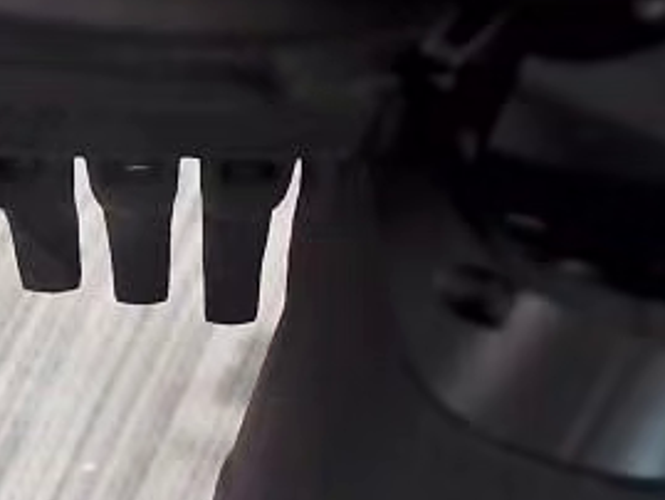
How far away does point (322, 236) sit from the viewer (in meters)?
0.066

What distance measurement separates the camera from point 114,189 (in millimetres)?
125

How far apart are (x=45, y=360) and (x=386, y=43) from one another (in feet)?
2.035

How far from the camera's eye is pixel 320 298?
6.4cm

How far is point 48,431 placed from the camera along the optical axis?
0.594m

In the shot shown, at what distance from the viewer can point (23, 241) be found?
0.147 meters

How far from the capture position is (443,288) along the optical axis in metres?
0.053

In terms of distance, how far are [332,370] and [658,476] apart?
2.4 cm

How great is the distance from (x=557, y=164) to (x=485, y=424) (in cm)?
1.9

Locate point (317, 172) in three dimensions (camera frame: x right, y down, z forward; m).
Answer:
(-0.002, -0.007, 0.072)

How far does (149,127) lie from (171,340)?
58.3 cm

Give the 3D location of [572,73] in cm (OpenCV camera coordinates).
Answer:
(1.6, -1.2, 5.4)

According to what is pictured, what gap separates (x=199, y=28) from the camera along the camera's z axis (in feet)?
0.170

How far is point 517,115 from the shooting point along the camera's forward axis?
0.178 ft

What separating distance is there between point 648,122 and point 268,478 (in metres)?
0.042

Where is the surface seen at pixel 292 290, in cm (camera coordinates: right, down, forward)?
(-0.4, 0.4, 7.1)

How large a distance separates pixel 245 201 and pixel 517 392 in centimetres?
7.5

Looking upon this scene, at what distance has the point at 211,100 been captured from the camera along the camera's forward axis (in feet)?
0.209
